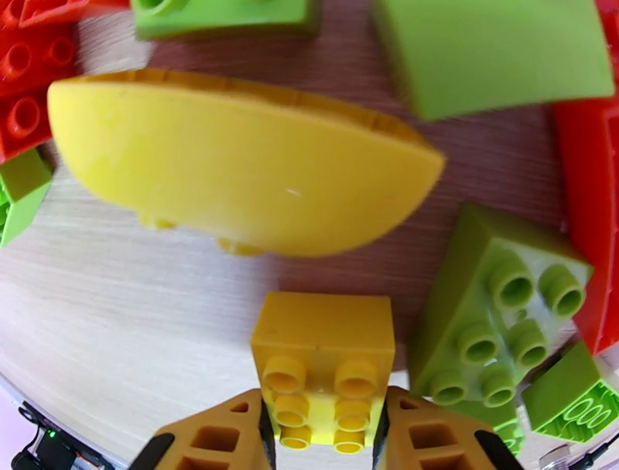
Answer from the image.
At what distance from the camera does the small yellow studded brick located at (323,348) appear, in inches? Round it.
I'd say 3 inches.
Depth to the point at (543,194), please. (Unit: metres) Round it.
Depth: 0.06 metres.
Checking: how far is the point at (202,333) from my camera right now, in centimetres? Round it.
I'd estimate 10 centimetres.
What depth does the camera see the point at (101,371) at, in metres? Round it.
The depth is 0.13 metres.
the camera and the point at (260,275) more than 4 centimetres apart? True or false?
true
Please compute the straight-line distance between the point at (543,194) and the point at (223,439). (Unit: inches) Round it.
approx 4 inches
